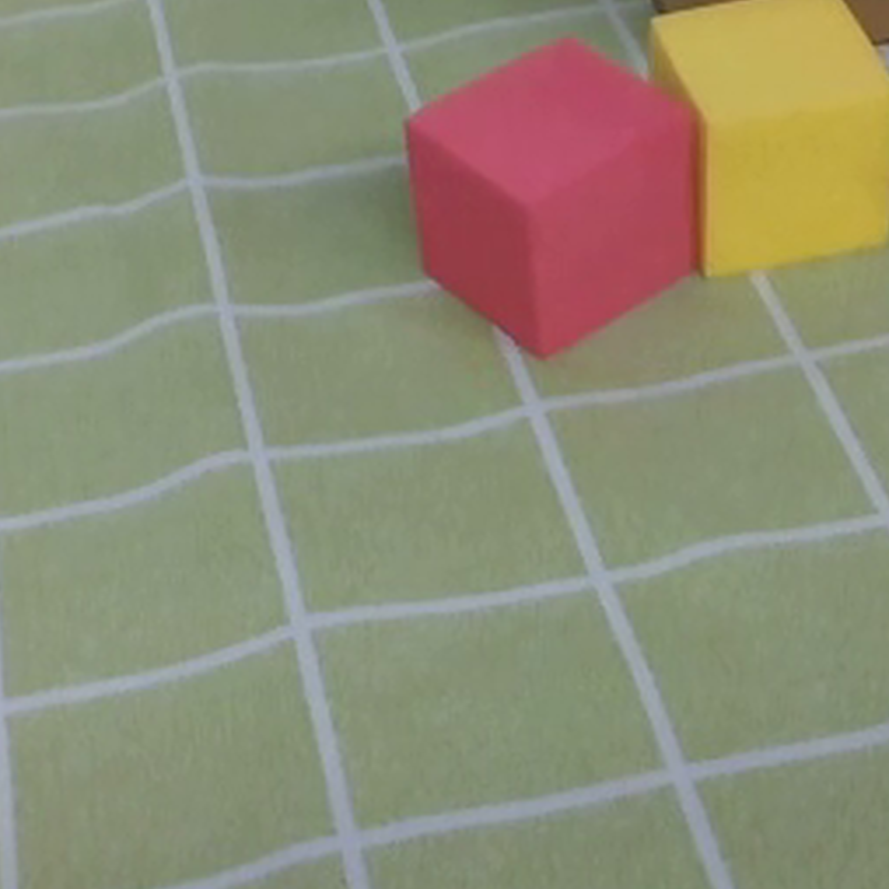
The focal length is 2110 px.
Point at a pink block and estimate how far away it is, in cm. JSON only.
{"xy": [554, 173], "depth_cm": 37.2}
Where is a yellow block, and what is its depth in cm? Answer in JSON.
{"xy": [778, 71], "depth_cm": 39.0}
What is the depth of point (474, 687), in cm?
33.2
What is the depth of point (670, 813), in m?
0.311
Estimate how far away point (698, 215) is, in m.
0.396
